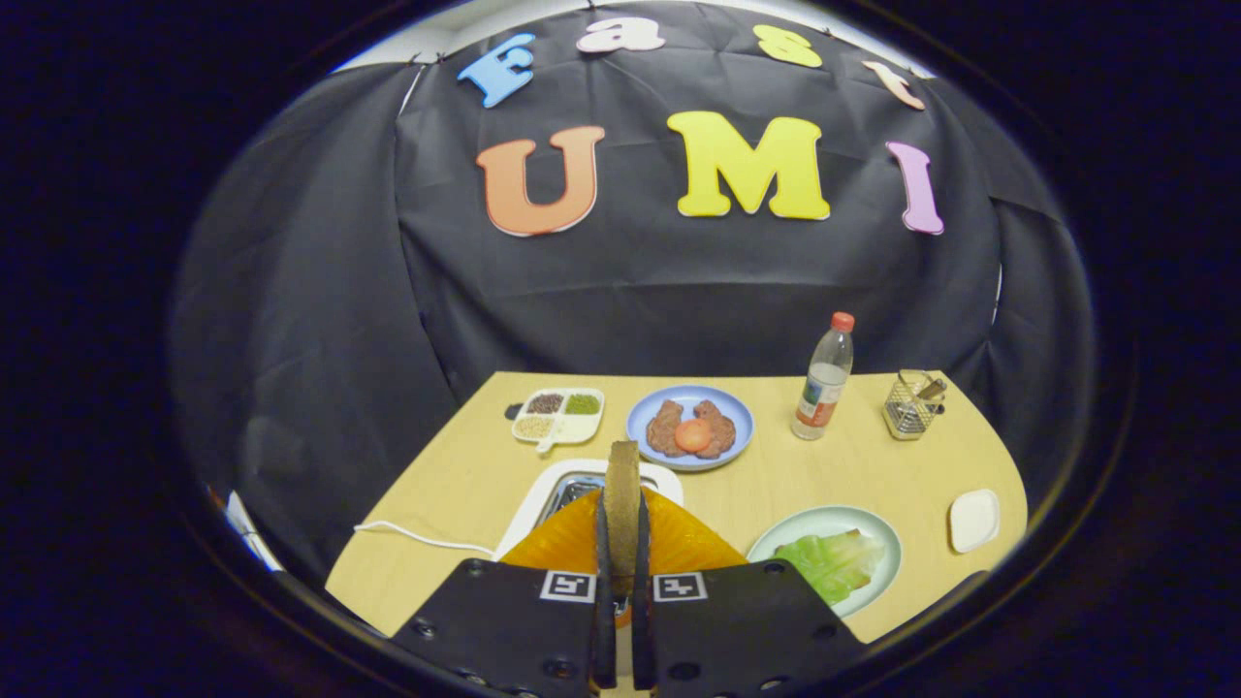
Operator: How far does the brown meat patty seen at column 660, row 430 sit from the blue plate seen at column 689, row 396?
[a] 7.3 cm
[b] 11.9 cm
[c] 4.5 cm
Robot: b
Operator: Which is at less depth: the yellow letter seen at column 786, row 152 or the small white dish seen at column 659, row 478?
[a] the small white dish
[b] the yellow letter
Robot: a
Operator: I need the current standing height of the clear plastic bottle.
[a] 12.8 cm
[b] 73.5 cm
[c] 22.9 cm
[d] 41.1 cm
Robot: c
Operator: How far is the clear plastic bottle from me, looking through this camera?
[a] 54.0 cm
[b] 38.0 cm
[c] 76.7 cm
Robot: b
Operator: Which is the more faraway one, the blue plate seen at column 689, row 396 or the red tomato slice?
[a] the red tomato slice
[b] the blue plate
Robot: b
